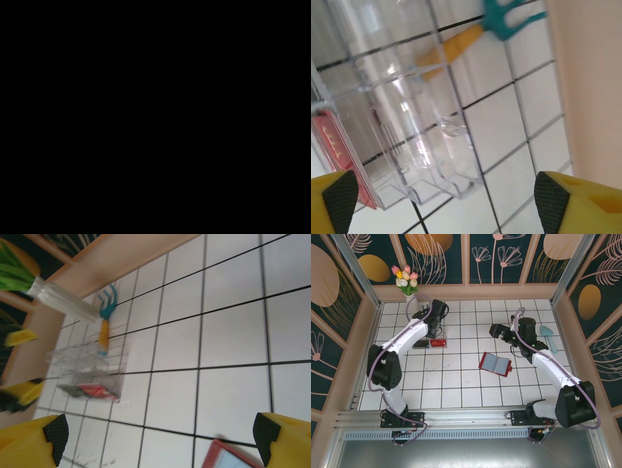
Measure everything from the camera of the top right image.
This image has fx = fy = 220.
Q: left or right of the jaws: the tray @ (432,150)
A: left
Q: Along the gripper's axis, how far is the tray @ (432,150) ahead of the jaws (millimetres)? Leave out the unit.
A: 139
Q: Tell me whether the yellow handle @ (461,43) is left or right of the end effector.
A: right
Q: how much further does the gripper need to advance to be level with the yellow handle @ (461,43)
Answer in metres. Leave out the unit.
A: 0.182
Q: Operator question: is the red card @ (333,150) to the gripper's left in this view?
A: yes
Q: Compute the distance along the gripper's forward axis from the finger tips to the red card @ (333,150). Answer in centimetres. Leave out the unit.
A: 7.3
